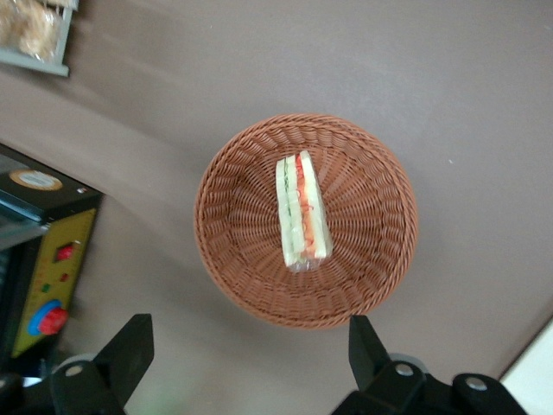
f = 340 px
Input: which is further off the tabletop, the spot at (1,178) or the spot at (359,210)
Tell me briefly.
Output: It's the spot at (1,178).
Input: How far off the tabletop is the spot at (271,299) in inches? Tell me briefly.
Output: Its height is 1.3 inches.
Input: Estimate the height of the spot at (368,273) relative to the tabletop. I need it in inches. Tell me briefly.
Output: It's 1.0 inches up.
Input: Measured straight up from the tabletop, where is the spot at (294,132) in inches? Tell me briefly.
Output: Its height is 1.5 inches.
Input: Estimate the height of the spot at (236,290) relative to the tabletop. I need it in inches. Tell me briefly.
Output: Its height is 1.9 inches.
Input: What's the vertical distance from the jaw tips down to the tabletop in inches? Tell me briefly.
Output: I'd estimate 13.1 inches.
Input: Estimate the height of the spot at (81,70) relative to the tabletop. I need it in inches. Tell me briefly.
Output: Its height is 0.0 inches.
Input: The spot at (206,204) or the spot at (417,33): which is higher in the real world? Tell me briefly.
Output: It's the spot at (206,204).
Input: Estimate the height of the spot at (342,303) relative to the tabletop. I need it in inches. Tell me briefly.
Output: It's 1.6 inches up.
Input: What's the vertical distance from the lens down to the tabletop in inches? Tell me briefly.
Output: It's 18.8 inches up.
